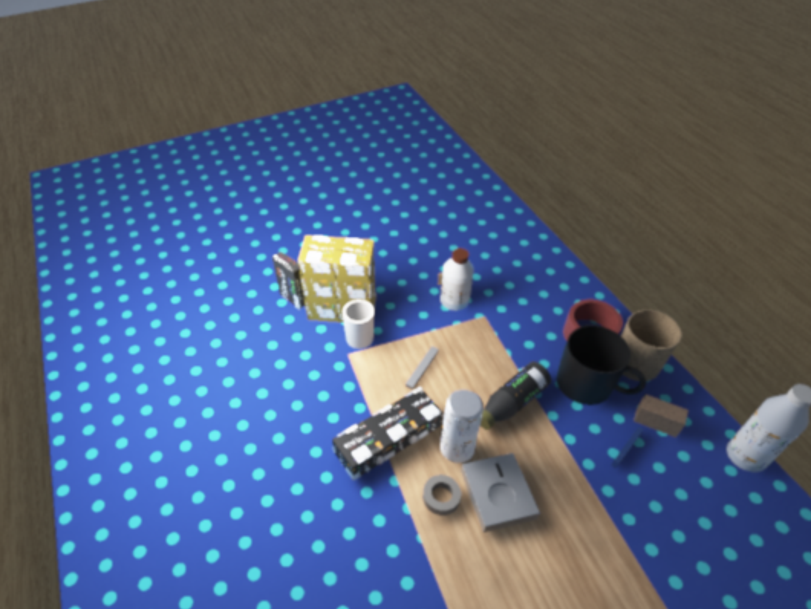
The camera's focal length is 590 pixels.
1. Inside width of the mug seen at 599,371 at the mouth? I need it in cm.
9.5
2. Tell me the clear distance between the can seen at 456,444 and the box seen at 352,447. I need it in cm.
2.1
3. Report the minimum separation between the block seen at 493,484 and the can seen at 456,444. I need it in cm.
1.1
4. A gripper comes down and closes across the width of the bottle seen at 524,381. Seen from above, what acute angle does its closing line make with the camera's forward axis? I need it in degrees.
43
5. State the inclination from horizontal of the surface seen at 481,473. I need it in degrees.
0
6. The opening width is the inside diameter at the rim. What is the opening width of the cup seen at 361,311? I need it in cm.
4.7
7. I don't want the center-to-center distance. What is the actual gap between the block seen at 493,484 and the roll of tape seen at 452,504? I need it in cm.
1.4
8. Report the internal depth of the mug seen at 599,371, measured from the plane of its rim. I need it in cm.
9.2
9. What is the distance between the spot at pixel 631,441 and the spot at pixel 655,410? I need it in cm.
6.3
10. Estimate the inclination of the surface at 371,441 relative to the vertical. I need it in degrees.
90
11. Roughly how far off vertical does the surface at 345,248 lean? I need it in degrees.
90
